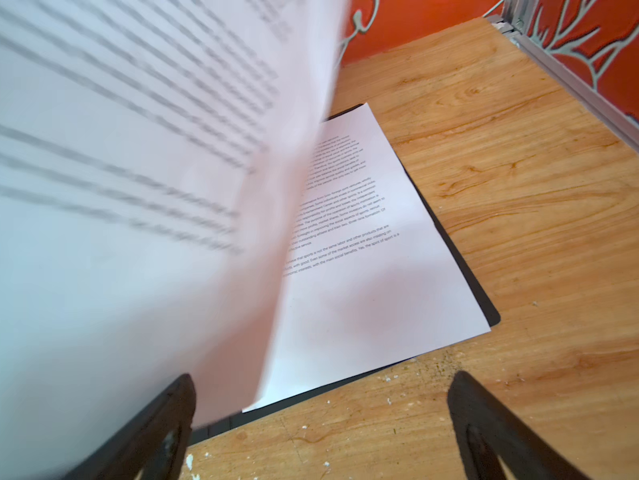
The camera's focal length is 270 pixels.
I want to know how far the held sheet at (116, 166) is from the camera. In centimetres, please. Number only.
8.5
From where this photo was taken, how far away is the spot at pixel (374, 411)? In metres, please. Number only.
0.208
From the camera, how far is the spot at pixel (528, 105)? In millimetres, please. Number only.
306
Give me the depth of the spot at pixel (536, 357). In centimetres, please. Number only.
19.8
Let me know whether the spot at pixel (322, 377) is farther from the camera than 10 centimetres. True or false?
true
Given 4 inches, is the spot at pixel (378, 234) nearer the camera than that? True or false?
false
